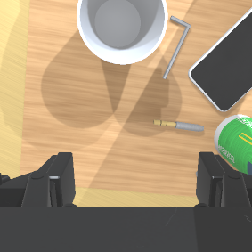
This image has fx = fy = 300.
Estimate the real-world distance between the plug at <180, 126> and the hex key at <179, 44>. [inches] about 4.0 inches
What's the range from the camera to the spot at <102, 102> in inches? about 14.9 inches
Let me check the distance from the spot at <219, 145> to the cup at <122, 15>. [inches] about 8.0 inches
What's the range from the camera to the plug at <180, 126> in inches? about 15.2 inches
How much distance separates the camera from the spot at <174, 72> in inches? about 14.9 inches
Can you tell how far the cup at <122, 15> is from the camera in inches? about 13.8 inches
